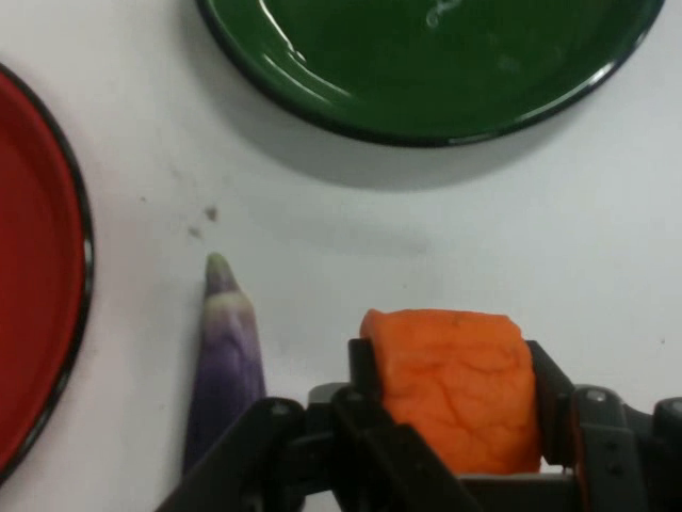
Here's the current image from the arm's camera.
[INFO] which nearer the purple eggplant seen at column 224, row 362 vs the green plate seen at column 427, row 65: purple eggplant
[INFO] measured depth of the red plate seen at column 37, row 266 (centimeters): 28
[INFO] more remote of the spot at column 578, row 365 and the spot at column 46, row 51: spot at column 46, row 51
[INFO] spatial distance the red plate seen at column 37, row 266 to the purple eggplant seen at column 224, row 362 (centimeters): 10
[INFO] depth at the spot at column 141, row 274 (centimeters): 29
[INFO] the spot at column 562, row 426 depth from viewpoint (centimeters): 14
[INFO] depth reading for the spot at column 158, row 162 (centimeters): 30
